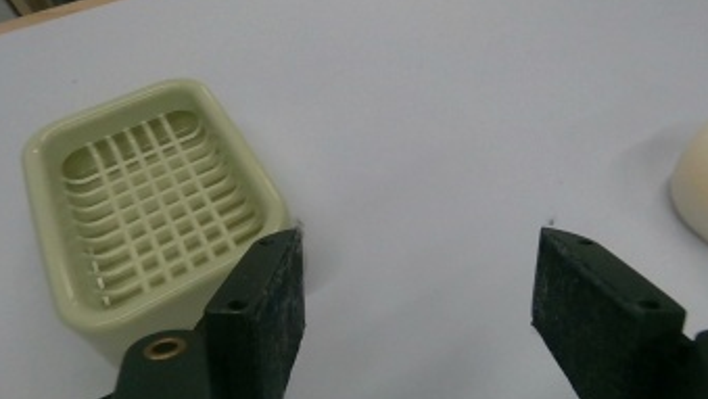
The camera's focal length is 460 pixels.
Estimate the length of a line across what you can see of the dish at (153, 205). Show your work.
Real span ≈ 8.3 cm
Edges: (45, 260), (254, 156)
Span in pixels = √((254 - 45)² + (260 - 156)²) = 233 px
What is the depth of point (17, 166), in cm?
23.6
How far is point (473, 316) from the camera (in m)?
0.172
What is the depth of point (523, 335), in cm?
16.7
